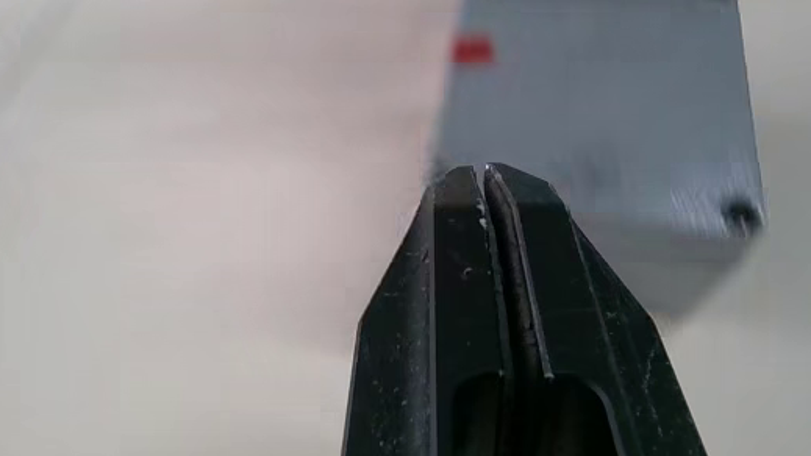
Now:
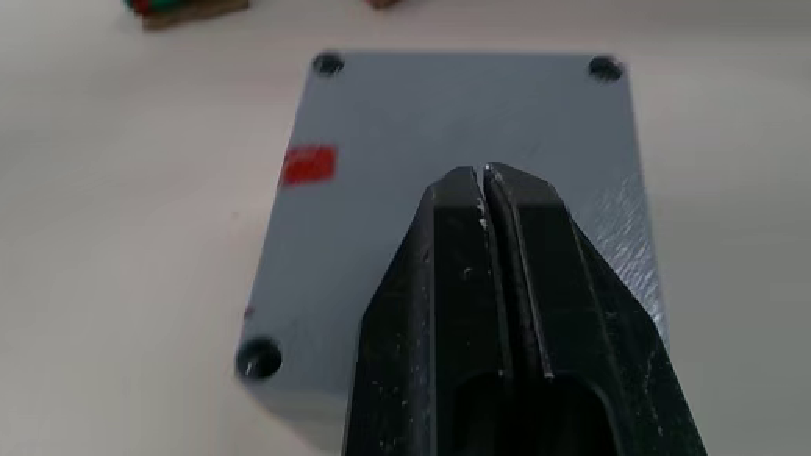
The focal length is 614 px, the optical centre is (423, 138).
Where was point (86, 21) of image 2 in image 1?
out of view
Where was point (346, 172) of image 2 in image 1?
[511, 64]
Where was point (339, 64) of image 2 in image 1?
out of view
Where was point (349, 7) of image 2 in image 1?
out of view
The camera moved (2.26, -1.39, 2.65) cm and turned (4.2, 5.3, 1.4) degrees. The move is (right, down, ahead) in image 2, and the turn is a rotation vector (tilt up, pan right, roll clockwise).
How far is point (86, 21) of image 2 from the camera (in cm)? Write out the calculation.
In image 1: out of view, so can't triangulate
Depth ≈ 24.1 cm
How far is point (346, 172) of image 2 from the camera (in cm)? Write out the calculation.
In image 1: (511, 64)
Lens distortion: small
Without the rotation = (511, 64) rotated by (-4.2, -5.3, -1.4) degrees = (452, 108)
Disparity in x = 452 - 346 = 106 px
Pixels from centre = 452 - 423 = 29 px
Depth = (focal length * move right - pixels from centre * move ahead) / disparity = (614 * 2.26 - 29 * 2.65) / 106 = (1387.64 - 76.85) / 106 = 1310.79 / 106 = 12.4 cm
